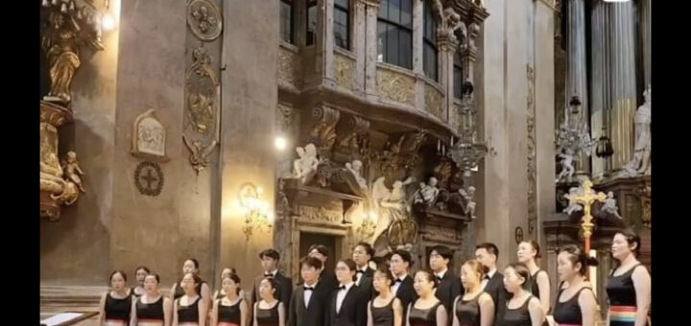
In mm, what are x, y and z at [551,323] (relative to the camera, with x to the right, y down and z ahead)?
(1741, 1359, 7637)

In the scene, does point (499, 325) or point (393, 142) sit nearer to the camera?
point (499, 325)

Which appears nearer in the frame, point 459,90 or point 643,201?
point 459,90

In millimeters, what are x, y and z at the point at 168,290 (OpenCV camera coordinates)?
(-2081, 1495, 10617)

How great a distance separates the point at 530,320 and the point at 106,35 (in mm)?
6055

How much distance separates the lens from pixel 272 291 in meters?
8.30

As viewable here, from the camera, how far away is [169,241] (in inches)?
427

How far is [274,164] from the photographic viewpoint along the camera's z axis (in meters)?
12.5

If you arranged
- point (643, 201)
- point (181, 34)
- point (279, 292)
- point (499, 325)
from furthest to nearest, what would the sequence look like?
point (643, 201), point (181, 34), point (279, 292), point (499, 325)

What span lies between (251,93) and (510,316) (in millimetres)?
6479

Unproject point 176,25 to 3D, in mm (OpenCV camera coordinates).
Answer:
(-2098, -1706, 11188)

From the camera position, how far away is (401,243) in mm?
15320

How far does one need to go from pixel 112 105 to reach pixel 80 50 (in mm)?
717

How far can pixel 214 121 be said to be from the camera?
11750mm

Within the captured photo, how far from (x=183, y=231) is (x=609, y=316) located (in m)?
6.19

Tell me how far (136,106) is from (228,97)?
1.65m

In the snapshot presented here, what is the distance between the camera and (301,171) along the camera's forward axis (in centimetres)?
1320

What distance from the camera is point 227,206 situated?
11688 mm

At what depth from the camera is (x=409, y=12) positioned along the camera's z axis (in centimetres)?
1538

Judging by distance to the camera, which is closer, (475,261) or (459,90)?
(475,261)

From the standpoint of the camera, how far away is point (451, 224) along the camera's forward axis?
677 inches

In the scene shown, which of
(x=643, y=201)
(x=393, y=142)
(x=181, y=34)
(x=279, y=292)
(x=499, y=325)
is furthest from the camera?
(x=643, y=201)

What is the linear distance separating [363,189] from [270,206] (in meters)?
2.39
